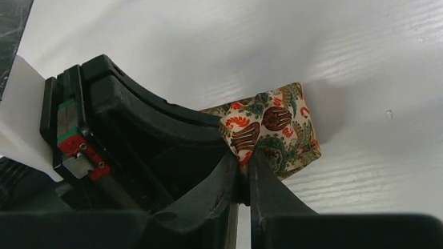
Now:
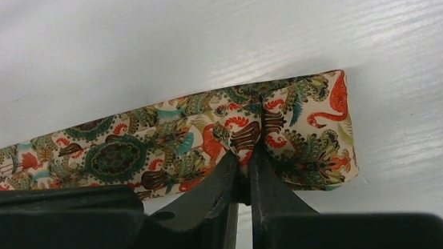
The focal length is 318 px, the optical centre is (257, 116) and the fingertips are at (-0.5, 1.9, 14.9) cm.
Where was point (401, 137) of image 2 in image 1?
[338, 138]
